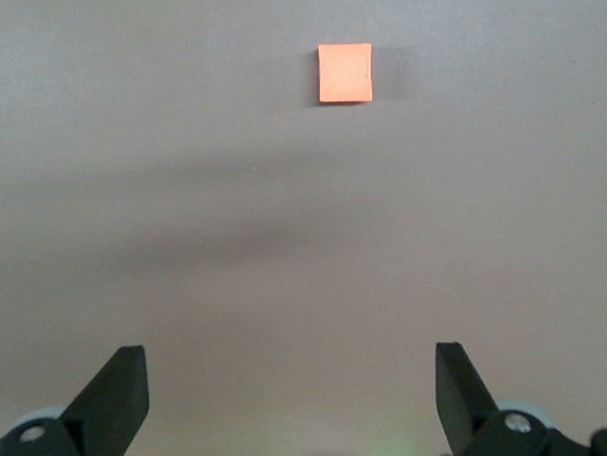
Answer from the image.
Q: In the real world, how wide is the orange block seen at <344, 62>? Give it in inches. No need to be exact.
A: 2 inches
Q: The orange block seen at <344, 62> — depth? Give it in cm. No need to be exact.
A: 56 centimetres
